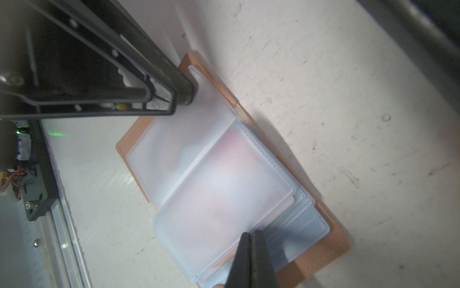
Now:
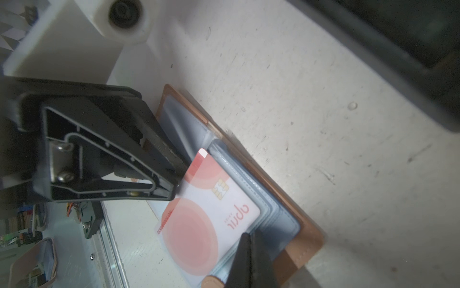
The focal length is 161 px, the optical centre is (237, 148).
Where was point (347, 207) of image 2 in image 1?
[367, 210]
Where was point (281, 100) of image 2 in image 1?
[315, 99]
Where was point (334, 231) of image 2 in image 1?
[350, 231]
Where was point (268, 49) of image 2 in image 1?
[308, 44]
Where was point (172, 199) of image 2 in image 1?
moved
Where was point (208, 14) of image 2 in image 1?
out of view
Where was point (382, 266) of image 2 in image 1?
[391, 265]
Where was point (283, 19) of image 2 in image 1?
[328, 17]
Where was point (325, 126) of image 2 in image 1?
[357, 132]
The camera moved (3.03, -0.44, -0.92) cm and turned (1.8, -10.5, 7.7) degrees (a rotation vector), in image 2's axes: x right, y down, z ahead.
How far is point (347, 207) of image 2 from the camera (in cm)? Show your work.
In image 1: (367, 210)
Lens distortion: small, but non-square pixels can throw off triangulation
Depth ≈ 7.5 cm
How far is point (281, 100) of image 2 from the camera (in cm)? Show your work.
In image 1: (315, 99)
Lens distortion: small
With the camera's turn undone = (315, 99) rotated by (-1.8, 10.5, -7.7) degrees = (346, 86)
Shift in x = 346 − 281 = 65 px
Pixels from centre = 346 − 237 = 109 px
Depth = (focal length × move right − pixels from centre × move ahead) ÷ shift = (161 × 3.03 − 109 × (-0.92)) ÷ 65 = (487.83 − (-100.28)) ÷ 65 = 588.11 ÷ 65 = 9.0 cm
